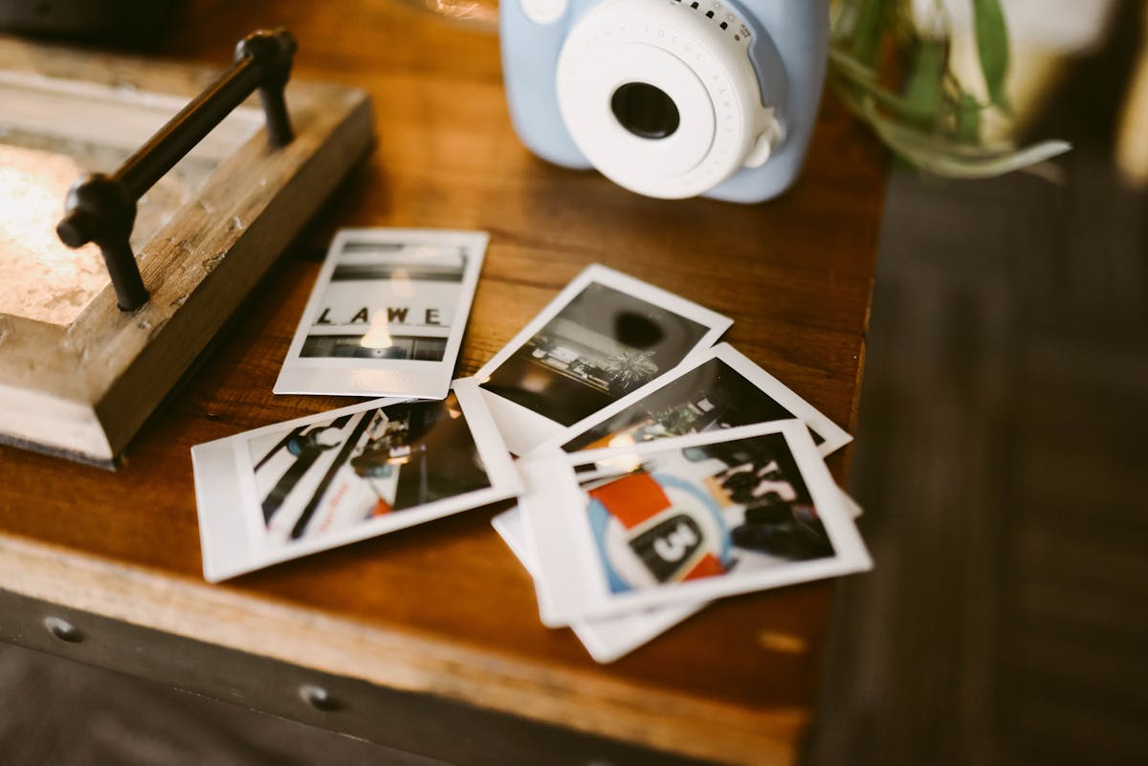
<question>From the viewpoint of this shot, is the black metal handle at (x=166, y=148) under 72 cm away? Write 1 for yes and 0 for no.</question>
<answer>1</answer>
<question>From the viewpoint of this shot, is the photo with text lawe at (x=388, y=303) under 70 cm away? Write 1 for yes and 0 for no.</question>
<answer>1</answer>
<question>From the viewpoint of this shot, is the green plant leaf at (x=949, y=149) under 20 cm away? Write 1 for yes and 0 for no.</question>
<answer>0</answer>
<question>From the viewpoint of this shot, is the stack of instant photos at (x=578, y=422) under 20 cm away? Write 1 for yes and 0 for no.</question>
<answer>0</answer>
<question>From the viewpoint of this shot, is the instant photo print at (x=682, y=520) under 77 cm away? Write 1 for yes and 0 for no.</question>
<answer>1</answer>
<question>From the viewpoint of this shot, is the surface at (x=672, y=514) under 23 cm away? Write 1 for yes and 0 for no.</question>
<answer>0</answer>
